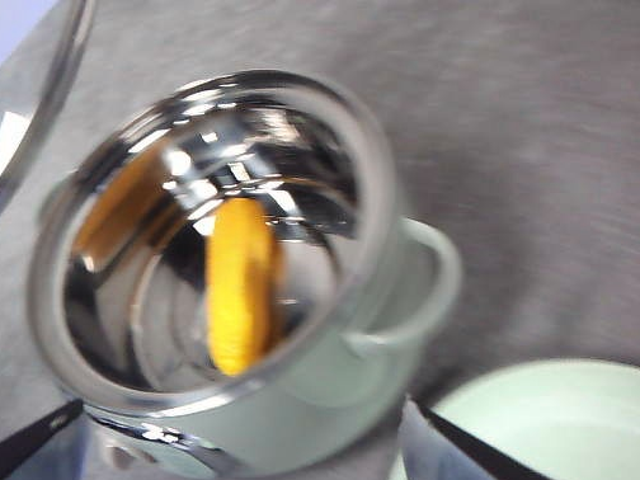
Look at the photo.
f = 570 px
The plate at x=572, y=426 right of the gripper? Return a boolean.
True

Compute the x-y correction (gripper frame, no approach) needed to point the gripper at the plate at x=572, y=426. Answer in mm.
Right: 182 millimetres and down: 107 millimetres

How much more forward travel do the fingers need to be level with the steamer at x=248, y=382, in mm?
126 millimetres

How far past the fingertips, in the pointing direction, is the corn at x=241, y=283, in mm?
229 millimetres

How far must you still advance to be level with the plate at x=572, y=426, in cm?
15.8 centimetres

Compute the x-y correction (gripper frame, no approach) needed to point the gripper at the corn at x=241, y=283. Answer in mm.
Left: 1 millimetre and down: 48 millimetres

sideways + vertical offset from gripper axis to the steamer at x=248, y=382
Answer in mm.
Right: 2 millimetres and down: 62 millimetres

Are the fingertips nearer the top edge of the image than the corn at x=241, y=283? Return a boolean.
False

